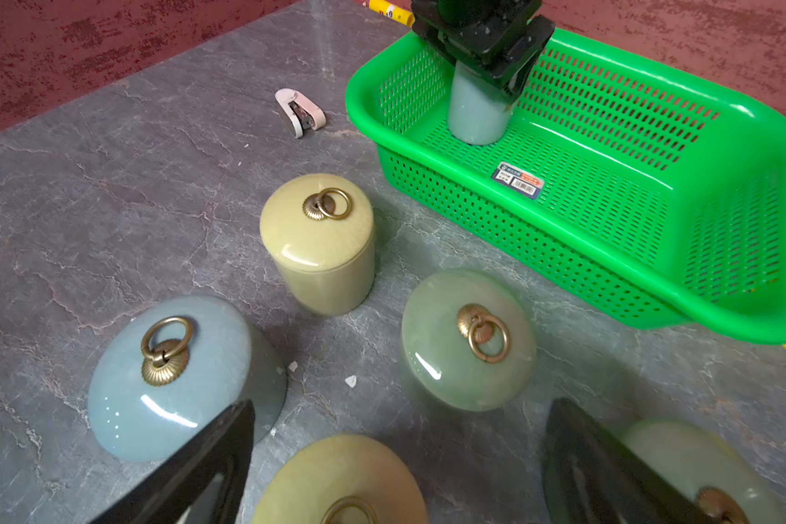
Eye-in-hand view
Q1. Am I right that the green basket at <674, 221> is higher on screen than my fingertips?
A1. Yes.

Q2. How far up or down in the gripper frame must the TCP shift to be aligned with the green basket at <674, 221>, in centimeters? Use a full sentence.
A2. The up/down move of the end effector in its own frame that lines it up with the green basket at <674, 221> is 4.2 cm down.

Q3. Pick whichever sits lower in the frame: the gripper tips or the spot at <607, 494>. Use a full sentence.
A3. In the frame, the spot at <607, 494> appears lower than the gripper tips.

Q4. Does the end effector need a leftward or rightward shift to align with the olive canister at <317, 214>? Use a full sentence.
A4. To grasp the olive canister at <317, 214>, the jaws have to slide left.

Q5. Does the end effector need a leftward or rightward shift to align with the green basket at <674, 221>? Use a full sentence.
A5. To grasp the green basket at <674, 221>, the jaws have to slide right.

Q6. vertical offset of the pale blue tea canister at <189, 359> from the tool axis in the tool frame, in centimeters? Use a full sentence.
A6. For the arm to point straight at the pale blue tea canister at <189, 359>, its up/down shift in the tool frame is 3.3 cm down.

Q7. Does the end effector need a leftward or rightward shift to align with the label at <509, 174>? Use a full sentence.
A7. To grasp the label at <509, 174>, the jaws have to slide right.

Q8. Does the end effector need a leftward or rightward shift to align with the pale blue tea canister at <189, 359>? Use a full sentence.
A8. To grasp the pale blue tea canister at <189, 359>, the jaws have to slide left.

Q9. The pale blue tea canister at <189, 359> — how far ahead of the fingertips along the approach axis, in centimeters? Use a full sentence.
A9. Projected onto the approach axis, the distance from the fingertips to the pale blue tea canister at <189, 359> comes to 5.5 cm.

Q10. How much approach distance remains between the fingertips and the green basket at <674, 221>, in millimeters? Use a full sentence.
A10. The axial distance from the jaws to the green basket at <674, 221> is 252 mm.

